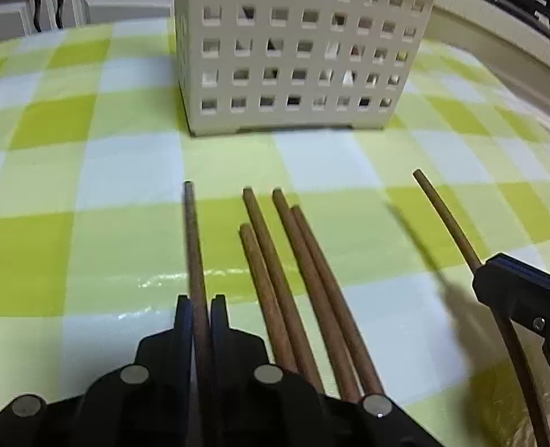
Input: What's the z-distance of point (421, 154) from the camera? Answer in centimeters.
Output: 23.6 cm
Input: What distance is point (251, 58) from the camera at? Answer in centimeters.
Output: 17.1 cm
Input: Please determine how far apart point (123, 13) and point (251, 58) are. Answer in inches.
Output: 21.3 in
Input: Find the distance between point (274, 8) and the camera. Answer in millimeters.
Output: 151 mm
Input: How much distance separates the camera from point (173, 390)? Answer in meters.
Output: 0.073 m
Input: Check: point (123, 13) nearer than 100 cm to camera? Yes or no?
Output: yes
